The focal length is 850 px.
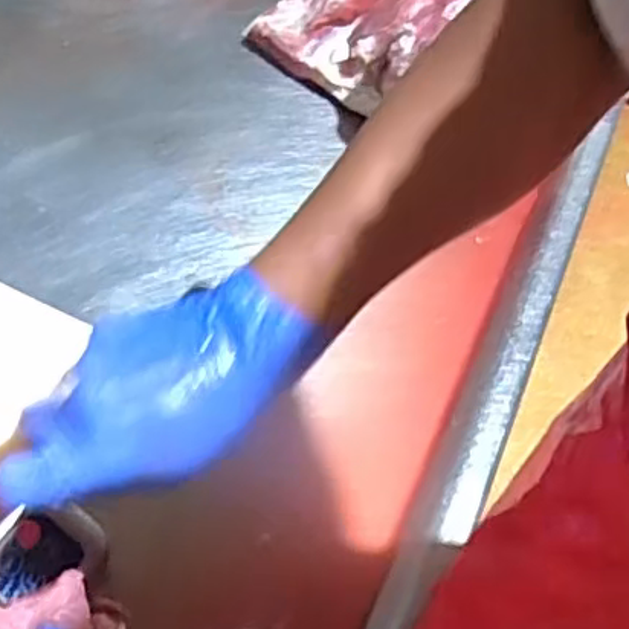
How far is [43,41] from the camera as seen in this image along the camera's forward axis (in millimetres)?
871

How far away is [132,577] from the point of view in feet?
1.81

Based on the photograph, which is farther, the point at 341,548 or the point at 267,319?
the point at 341,548

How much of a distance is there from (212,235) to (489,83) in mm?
404

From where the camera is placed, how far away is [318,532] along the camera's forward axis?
603 millimetres

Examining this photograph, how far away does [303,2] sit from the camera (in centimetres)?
90.9

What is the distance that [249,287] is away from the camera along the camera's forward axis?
0.39 metres

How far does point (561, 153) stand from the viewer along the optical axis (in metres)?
0.42

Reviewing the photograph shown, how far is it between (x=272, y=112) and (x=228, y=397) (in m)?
0.55

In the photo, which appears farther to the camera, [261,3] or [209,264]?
[261,3]

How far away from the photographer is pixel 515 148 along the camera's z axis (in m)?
0.41

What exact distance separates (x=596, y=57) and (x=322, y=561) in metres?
0.36

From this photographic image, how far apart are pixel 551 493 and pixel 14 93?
68.9 centimetres

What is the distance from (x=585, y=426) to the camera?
30.0 cm

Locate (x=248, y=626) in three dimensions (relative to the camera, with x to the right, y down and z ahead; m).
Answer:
(-0.046, 0.202, 0.559)

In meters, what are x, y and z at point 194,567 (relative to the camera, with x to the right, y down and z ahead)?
(-0.083, 0.169, 0.571)

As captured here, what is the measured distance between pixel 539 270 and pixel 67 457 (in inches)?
20.47

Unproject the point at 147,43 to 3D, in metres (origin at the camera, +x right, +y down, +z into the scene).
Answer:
(-0.187, -0.302, 0.911)

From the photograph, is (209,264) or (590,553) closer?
(590,553)

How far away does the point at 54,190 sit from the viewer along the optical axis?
745mm

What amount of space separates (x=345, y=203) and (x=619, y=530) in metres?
0.18

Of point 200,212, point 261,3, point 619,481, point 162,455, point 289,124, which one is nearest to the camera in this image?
point 619,481

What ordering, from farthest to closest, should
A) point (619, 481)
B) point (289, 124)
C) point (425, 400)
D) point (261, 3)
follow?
point (261, 3)
point (289, 124)
point (425, 400)
point (619, 481)
